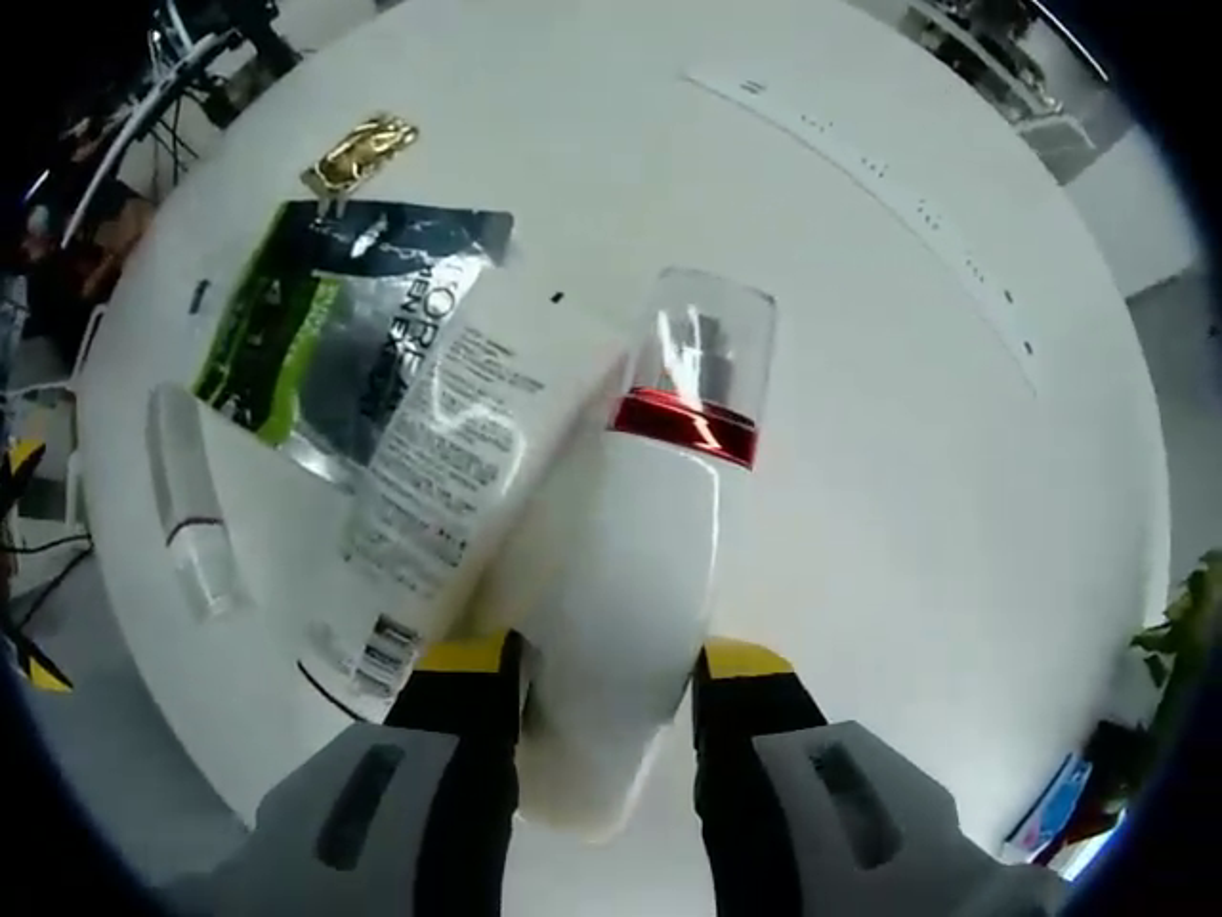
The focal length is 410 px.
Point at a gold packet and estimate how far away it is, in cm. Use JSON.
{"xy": [363, 157], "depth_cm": 14.4}
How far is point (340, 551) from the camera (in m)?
0.122
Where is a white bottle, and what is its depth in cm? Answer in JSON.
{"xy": [617, 629], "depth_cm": 8.6}
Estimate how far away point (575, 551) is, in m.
0.093
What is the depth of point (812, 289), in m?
0.136
